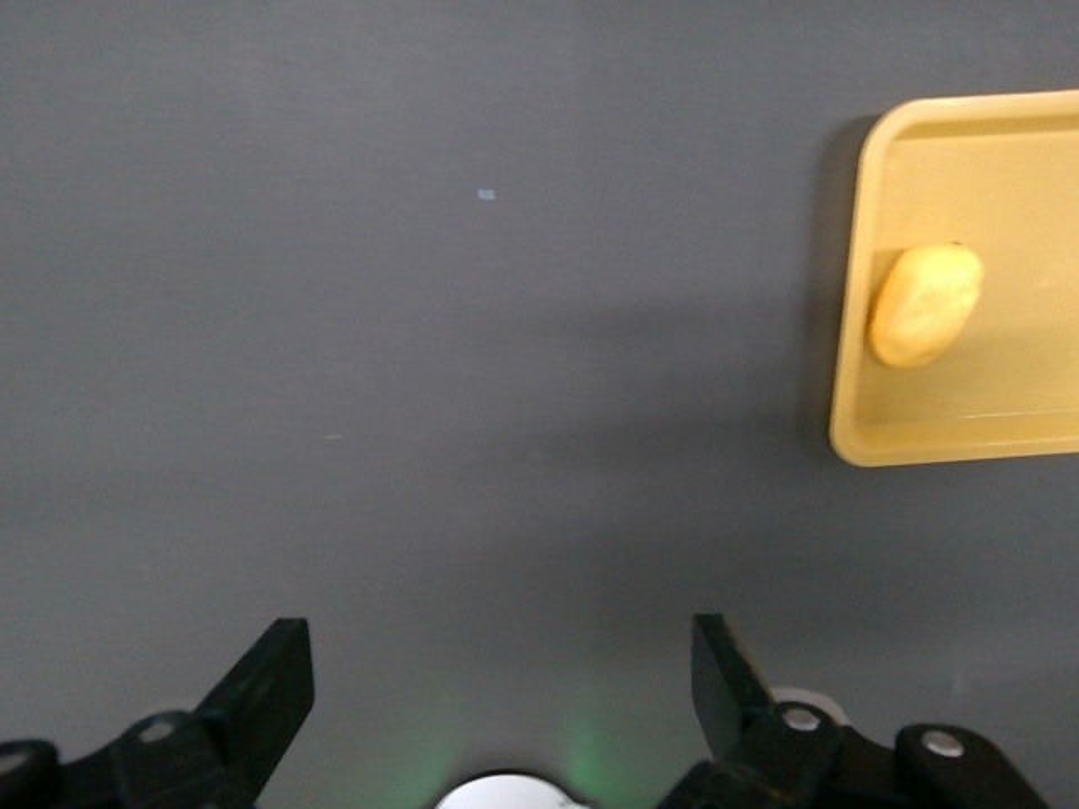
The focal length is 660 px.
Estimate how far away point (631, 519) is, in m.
0.556
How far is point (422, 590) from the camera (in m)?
0.572
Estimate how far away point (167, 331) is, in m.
0.480
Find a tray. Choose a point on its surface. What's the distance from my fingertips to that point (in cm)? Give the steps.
Where the fingertips would meet: at (503, 658), depth: about 16.4 cm
Tray: at (1012, 186), depth: about 46.6 cm
Ahead = object depth - fingertip depth = 46.6 - 16.4 = 30.2 cm
Right of the fingertips: about 34.7 cm
Down from the fingertips: about -22.5 cm
Straight-line distance = sqrt(ahead^2 + right^2 + down^2) = sqrt(30.2^2 + 34.7^2 + (-22.5)^2) = 51.2 cm
